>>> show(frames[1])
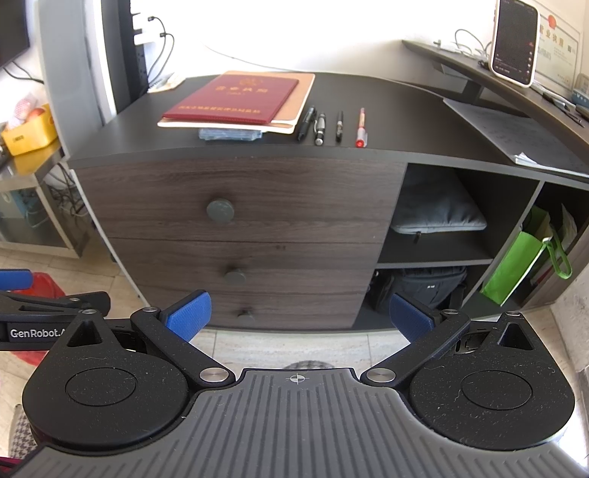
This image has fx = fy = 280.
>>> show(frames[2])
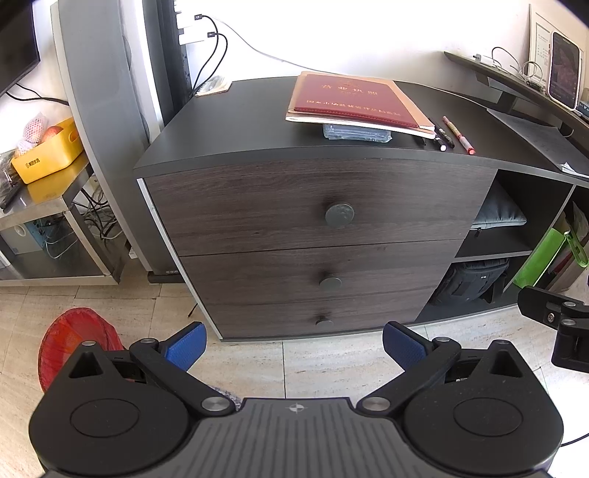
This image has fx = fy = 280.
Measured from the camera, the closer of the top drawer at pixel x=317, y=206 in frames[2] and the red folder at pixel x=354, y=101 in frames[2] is the red folder.
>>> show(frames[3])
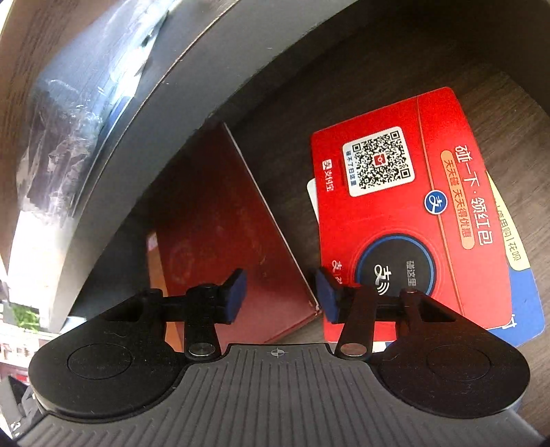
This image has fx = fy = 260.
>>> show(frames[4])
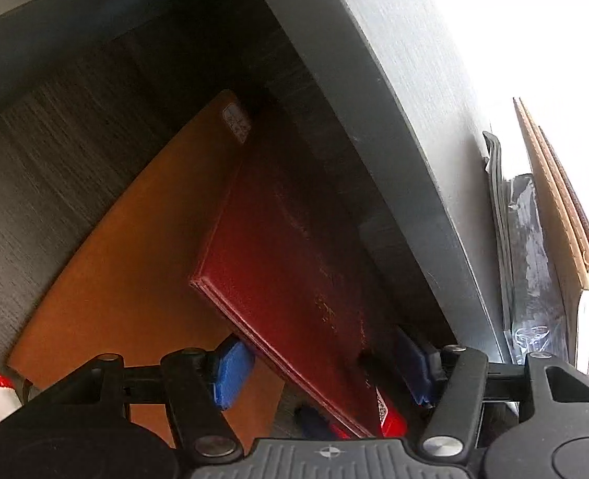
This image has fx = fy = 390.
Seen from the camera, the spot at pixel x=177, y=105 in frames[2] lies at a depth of fifty-eight centimetres.
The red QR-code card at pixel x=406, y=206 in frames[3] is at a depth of twelve centimetres.
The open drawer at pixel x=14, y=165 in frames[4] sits fourteen centimetres from the camera.
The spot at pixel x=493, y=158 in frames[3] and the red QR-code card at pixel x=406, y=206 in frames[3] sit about six centimetres from each other.
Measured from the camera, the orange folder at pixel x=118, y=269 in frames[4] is sixteen centimetres away.
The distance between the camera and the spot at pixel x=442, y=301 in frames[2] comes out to seventy-eight centimetres.
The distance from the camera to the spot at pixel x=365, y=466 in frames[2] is four centimetres.
